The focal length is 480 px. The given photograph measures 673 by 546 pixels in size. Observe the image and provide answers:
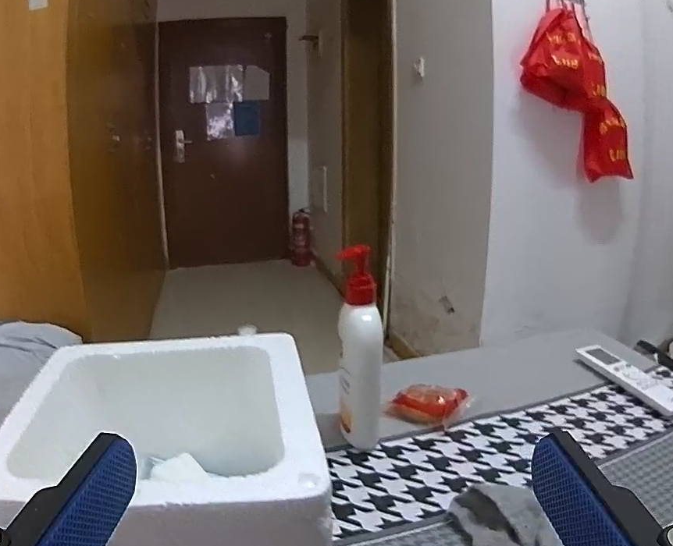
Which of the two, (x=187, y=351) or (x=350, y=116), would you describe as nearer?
(x=187, y=351)

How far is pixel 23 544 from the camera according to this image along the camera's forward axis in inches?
2.36

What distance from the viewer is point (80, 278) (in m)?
1.30

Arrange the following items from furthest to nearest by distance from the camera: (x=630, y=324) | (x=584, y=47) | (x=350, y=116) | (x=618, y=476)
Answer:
(x=350, y=116) > (x=630, y=324) > (x=584, y=47) > (x=618, y=476)

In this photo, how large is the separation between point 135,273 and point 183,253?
1.61 m

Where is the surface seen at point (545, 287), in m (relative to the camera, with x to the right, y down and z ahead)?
(0.746, 0.046, 1.604)

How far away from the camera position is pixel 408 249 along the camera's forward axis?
2.14 meters

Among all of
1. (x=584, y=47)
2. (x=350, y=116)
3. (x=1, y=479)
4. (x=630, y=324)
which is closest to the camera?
(x=1, y=479)

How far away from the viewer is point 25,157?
1.15 meters

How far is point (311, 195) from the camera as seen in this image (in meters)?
3.80

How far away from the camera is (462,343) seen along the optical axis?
5.622 ft

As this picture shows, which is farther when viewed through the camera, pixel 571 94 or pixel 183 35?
pixel 183 35

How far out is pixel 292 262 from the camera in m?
3.96

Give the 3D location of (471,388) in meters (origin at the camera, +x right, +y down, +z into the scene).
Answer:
(0.168, 0.142, 0.570)

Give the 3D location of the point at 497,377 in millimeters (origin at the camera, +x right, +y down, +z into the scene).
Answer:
(210, 135, 589)

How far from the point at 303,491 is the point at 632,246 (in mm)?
1941

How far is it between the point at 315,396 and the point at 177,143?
3489mm

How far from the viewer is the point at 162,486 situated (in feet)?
0.59

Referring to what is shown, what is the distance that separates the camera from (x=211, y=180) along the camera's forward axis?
3752mm

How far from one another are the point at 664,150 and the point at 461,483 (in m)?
1.88

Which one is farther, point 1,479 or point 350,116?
point 350,116

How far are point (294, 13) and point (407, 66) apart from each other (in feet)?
7.02

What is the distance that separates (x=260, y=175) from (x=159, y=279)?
122.2cm
